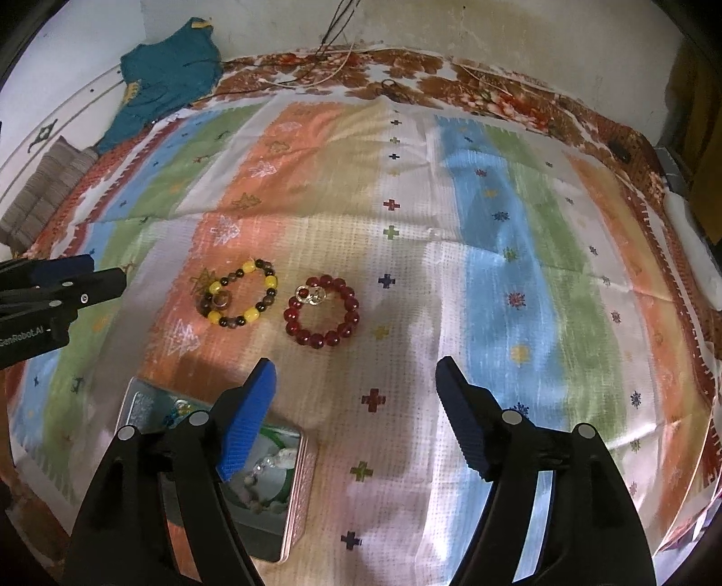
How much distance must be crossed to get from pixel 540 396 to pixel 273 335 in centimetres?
25.9

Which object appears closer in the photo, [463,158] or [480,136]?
[463,158]

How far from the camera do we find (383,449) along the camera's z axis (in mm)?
184

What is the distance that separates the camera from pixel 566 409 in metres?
0.203

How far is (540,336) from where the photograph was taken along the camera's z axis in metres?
0.241

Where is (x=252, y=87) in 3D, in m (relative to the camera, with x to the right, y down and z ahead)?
(-0.298, -0.576, 0.567)

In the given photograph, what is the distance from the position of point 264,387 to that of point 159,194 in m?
0.421

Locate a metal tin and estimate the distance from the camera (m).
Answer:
(289, 519), 0.111 m

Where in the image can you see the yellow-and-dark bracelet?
[239,293]

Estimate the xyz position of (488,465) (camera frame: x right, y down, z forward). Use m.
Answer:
(0.036, 0.048, 0.062)

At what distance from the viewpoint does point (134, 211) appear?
0.322 meters

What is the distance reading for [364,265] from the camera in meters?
0.279

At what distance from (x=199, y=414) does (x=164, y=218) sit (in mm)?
347

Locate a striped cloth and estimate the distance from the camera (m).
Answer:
(497, 226), 0.307 m

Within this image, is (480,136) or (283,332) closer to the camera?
(283,332)

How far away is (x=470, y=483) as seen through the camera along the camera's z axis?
17.3 centimetres

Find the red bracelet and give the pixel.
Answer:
(321, 312)

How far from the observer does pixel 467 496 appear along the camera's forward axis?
0.546 feet

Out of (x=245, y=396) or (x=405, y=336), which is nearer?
(x=245, y=396)

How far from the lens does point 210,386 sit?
213 mm

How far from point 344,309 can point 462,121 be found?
50.1 centimetres
